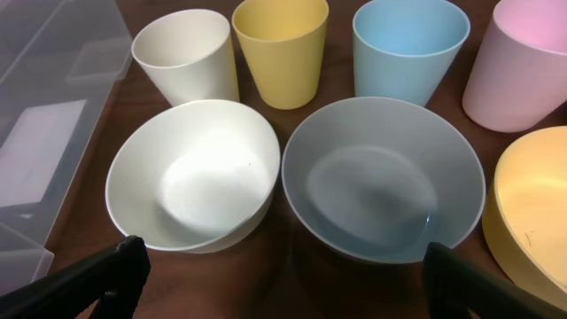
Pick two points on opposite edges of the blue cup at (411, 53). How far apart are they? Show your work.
Real size: about 6.6 cm
Edges: (353, 53), (455, 53)
Size in pixels = 455 - 353 = 102 px
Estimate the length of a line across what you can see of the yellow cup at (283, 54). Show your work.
Real size: about 6.3 cm
Edges: (244, 54), (322, 54)
Size in pixels = 322 - 244 = 78 px
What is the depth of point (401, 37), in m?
0.238
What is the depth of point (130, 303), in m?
0.087
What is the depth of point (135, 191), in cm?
21.7
